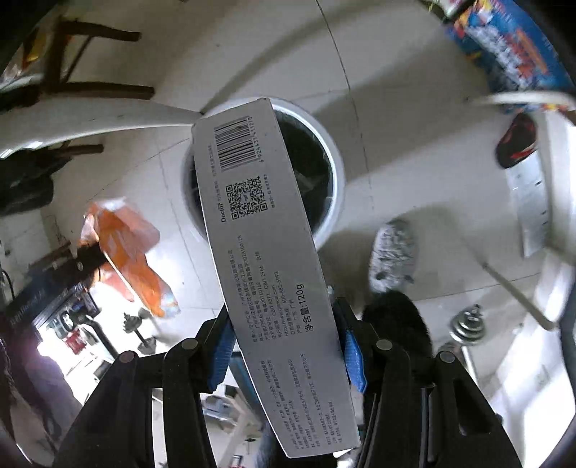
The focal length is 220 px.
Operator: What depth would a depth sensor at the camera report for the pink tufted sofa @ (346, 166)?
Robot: I can't find the pink tufted sofa in this picture.
